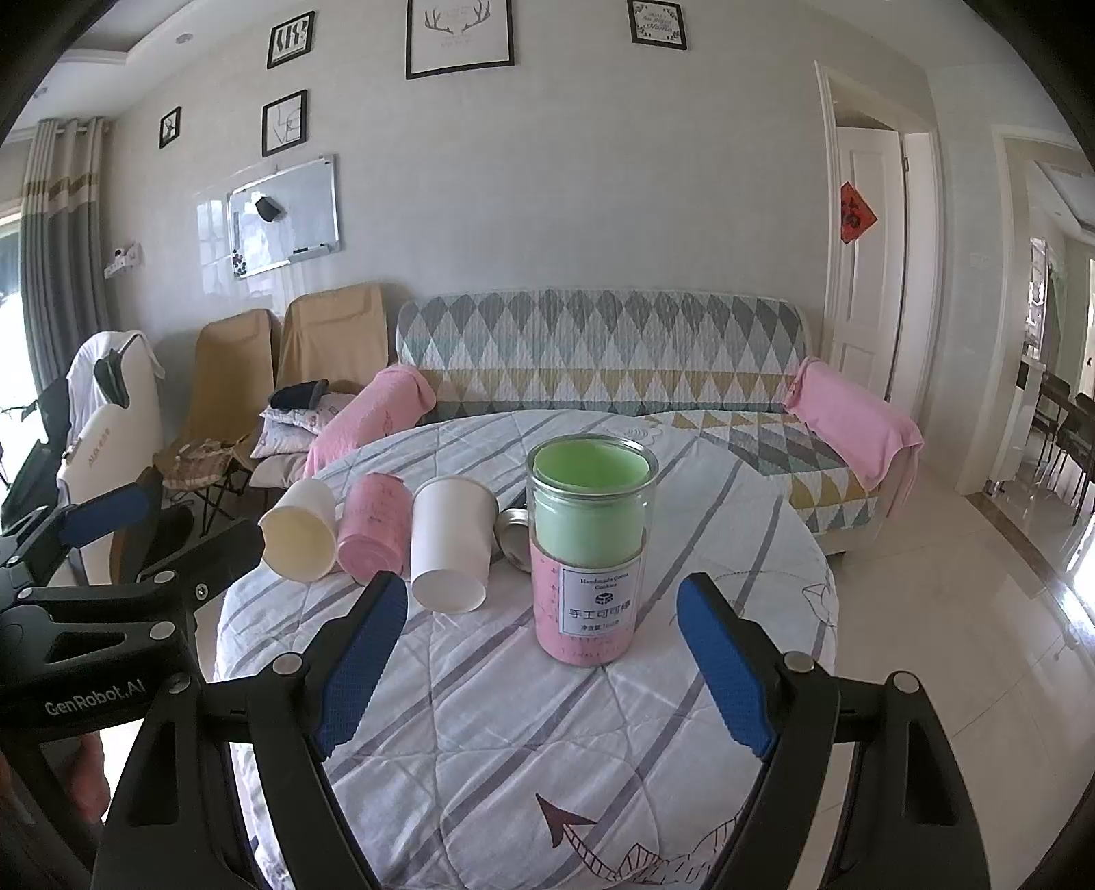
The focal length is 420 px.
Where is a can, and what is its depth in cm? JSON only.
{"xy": [572, 502], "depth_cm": 19.5}
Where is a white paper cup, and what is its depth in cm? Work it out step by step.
Position in the image: (454, 514)
Edges: (441, 612), (460, 477)
Size in pixels = √((460 − 441)² + (612 − 477)²) = 136 px
Real size ≈ 10.2 cm
Distance = focal length × real size ÷ size in pixels = 420 × 10.2 ÷ 136 = 31.5 cm
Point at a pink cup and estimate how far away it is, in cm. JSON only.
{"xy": [374, 532], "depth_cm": 29.8}
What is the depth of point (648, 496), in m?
0.20
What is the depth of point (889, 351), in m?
1.86
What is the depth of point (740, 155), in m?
1.20
